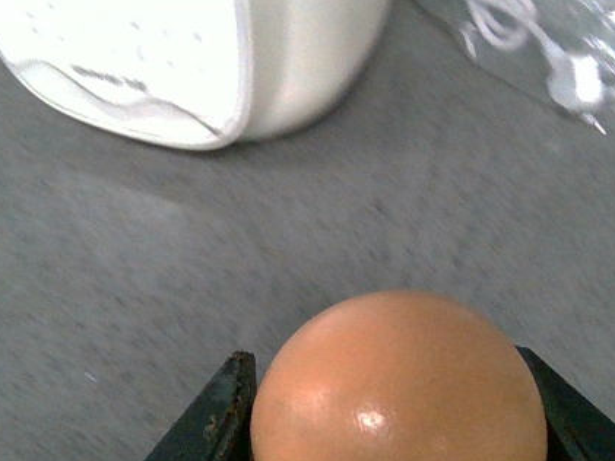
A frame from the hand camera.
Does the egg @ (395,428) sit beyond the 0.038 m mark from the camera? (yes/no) yes
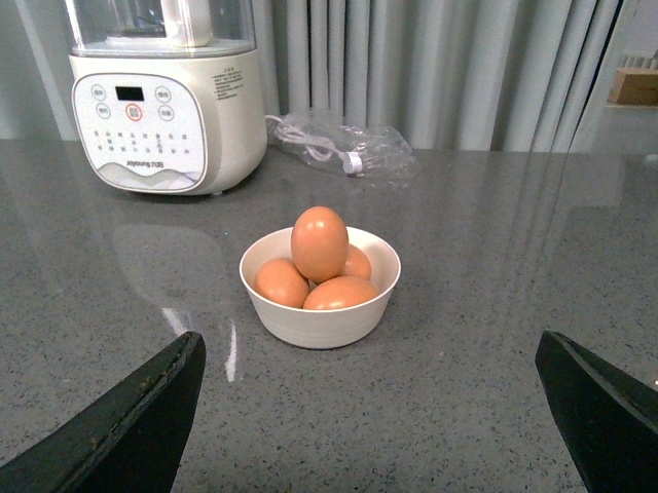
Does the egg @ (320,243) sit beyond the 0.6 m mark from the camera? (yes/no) no
